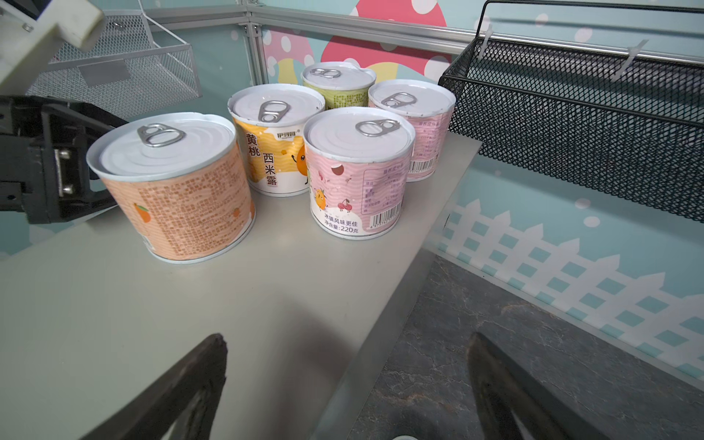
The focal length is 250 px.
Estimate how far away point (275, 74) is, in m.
0.68
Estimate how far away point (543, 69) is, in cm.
35.0
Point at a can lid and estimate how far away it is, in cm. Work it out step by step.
Position in the image: (363, 135)
Endpoints: (303, 134), (415, 134)
Apparent size = 415 - 303 = 112 px
True size ≈ 7.4 cm
Depth = focal length × true size / apparent size = 250 × 7.4 / 112 = 16.5 cm
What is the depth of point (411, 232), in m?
0.19
